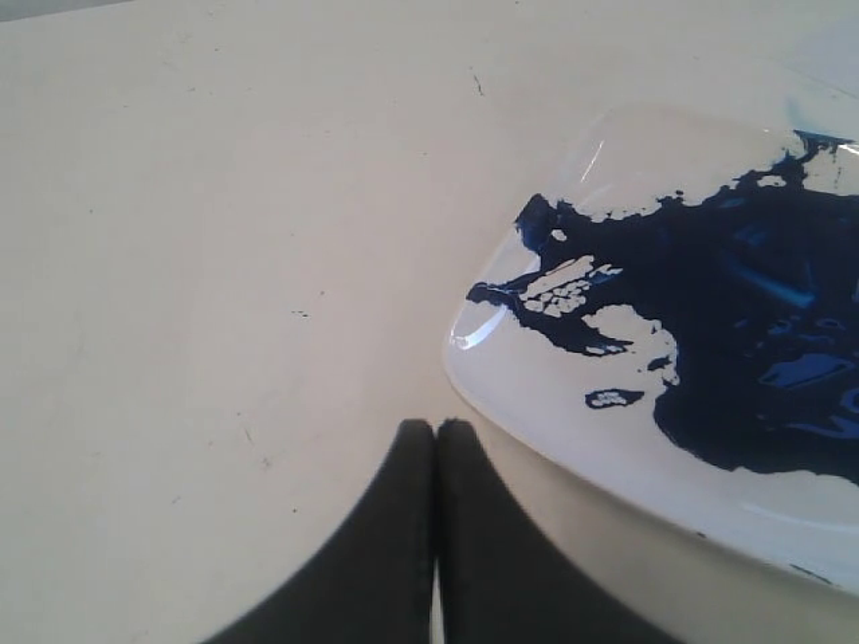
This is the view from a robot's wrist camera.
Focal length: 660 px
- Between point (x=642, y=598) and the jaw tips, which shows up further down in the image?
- point (x=642, y=598)
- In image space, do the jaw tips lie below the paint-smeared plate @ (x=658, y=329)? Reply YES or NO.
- YES
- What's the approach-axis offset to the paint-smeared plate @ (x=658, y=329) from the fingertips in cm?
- approximately 16.6 centimetres
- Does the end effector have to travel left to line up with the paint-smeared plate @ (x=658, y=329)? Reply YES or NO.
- NO
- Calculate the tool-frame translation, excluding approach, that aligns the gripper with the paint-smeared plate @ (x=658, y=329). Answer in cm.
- right: 9.9 centimetres, down: 4.5 centimetres
